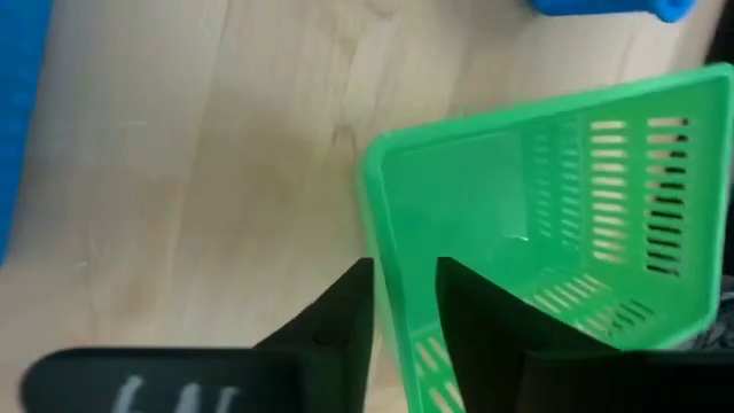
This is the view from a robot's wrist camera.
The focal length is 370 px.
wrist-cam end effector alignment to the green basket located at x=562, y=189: 0.073 m to the right, 0.007 m up.
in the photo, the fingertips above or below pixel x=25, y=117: Below.
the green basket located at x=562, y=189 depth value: 0.160 m.
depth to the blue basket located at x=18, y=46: 0.102 m.
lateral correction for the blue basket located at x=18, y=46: Left.
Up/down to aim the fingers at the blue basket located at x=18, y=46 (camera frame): Up.
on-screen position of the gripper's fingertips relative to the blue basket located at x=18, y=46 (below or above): Below.
